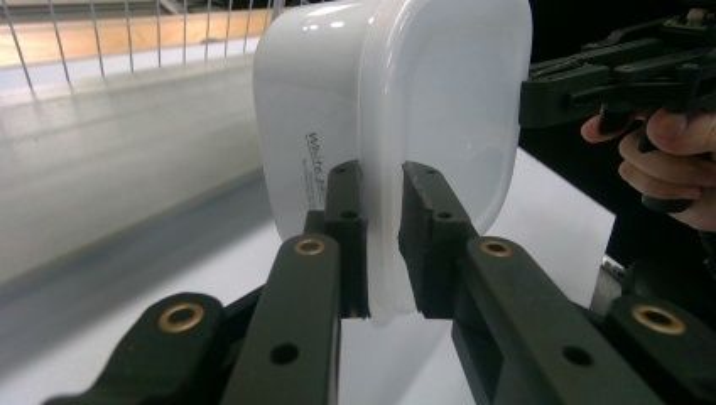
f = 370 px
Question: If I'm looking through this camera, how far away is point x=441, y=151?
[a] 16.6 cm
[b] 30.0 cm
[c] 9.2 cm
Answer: a

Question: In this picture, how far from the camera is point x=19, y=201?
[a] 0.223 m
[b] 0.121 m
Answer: a

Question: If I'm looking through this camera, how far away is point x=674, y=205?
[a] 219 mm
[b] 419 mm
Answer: a

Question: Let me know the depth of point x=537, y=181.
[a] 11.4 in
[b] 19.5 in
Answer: b

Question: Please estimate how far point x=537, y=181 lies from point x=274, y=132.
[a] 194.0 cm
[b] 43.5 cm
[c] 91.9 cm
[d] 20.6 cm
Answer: b

